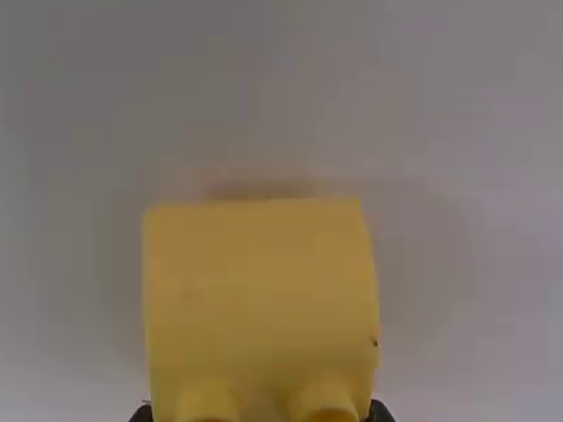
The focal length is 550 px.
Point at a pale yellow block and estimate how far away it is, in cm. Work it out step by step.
Pixel: (261, 296)
Edge pixels: (150, 366), (377, 355)
Apparent size = sqrt((377 - 150)^2 + (366 - 355)^2) = 227 px
Actual size ≈ 3.2 cm
Distance = focal length * actual size / apparent size = 550 * 3.2 / 227 = 7.8 cm
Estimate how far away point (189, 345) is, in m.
0.07
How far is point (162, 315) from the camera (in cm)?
7.6
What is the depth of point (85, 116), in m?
0.08
